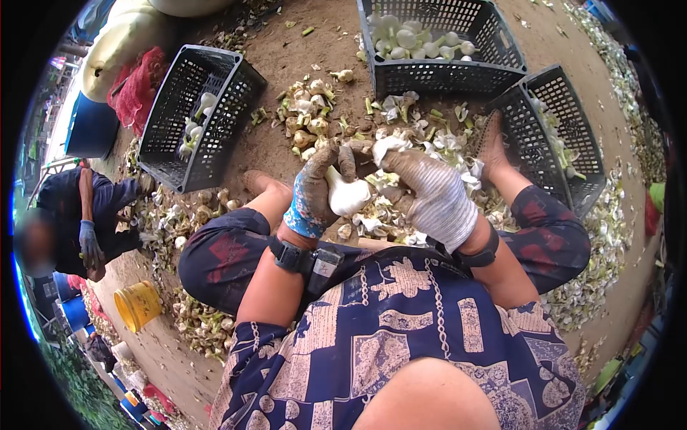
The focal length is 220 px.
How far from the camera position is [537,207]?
0.373 meters

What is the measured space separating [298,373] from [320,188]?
0.208 m

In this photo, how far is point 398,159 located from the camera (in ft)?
0.724

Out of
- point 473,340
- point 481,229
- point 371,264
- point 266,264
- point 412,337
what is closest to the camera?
point 473,340

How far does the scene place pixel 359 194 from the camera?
25.6 cm

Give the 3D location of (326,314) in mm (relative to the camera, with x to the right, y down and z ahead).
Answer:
(-23, 111, 236)

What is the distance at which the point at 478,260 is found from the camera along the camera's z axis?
236mm

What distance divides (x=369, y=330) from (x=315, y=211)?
0.153 m

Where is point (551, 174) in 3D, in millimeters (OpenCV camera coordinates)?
(571, -119, 403)

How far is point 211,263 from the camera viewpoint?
0.292 metres

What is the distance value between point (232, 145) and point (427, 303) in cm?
75.0

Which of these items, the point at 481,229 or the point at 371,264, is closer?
the point at 481,229

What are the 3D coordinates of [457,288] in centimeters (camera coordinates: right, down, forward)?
(14.6, 9.4, 25.3)

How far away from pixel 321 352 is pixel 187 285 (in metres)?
0.250

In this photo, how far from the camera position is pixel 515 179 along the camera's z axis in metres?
0.454

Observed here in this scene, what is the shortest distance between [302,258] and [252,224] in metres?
0.189

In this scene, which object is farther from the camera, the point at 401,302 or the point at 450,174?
the point at 401,302

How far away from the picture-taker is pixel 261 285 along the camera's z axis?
11.02 inches

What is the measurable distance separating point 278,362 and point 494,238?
30.1 cm

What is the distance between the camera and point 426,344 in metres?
0.191

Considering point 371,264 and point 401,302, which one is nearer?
point 401,302

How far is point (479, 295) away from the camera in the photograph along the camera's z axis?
228mm

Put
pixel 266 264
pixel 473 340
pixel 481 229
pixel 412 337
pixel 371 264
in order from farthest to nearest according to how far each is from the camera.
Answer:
pixel 371 264 → pixel 266 264 → pixel 481 229 → pixel 412 337 → pixel 473 340
